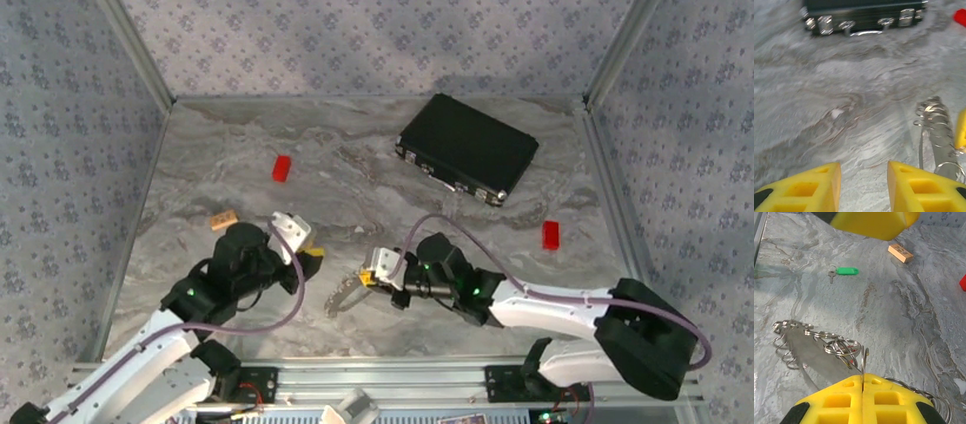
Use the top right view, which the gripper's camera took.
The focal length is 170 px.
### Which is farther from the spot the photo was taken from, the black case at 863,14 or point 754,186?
The black case at 863,14 is further.

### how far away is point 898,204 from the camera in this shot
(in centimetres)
Roughly 6.8 cm from the viewpoint.

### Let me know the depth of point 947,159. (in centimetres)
15.1 cm from the camera.

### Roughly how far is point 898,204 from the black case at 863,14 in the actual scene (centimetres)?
Somewhere around 41.2 cm.

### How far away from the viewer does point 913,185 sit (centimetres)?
I'd say 7.1 cm.

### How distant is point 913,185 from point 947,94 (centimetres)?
I'd say 31.0 cm.

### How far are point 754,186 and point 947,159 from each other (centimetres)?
Roughly 25.4 cm in a straight line.

